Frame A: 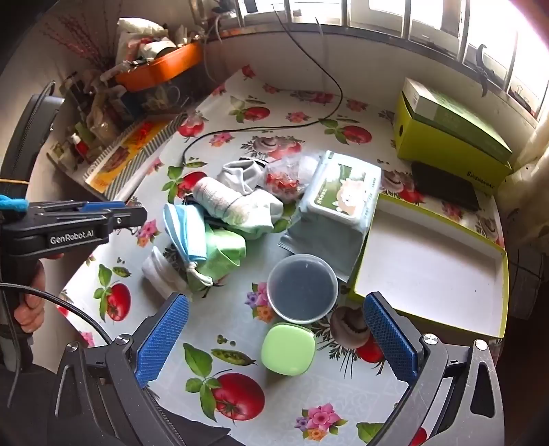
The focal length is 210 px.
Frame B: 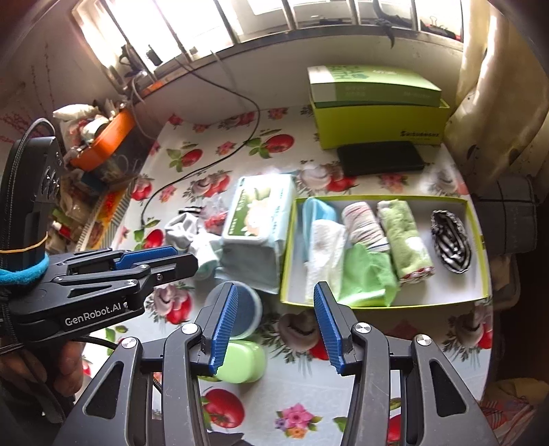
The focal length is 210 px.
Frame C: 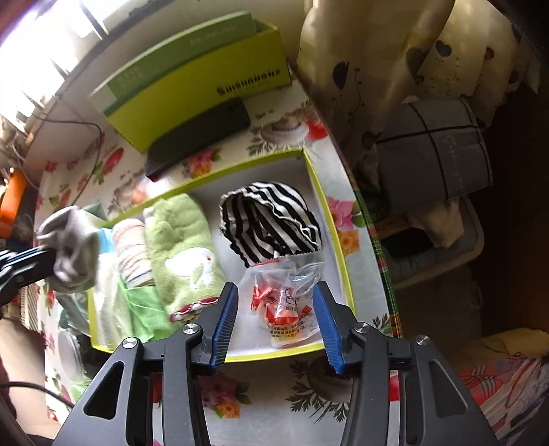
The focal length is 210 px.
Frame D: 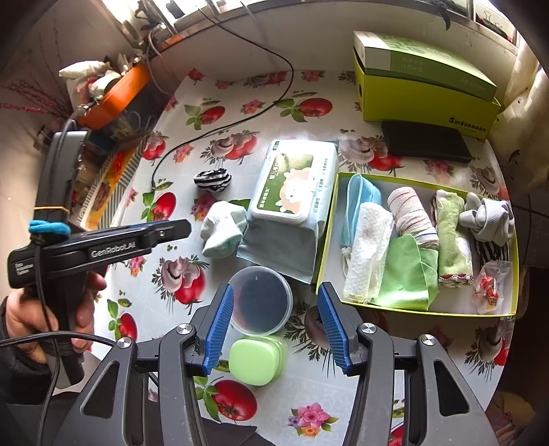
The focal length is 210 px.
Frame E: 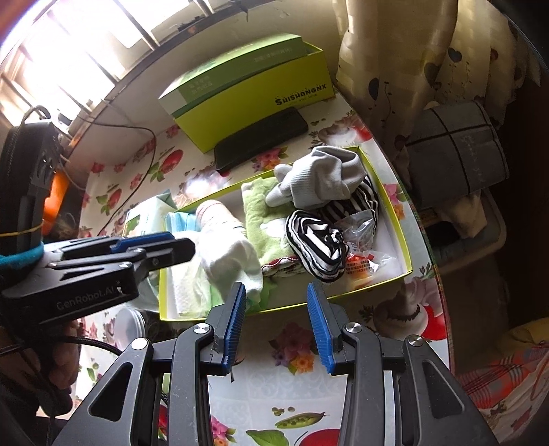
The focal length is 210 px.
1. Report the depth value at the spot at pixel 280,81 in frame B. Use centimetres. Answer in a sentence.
The camera is 42.5 centimetres from the spot at pixel 280,81 in frame B.
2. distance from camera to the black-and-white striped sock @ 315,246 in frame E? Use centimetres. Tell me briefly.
Somewhere near 16.5 centimetres.
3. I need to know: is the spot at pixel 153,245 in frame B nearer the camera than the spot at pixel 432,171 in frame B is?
no
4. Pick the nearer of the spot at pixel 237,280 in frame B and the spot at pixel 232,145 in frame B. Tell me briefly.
Looks like the spot at pixel 237,280 in frame B.
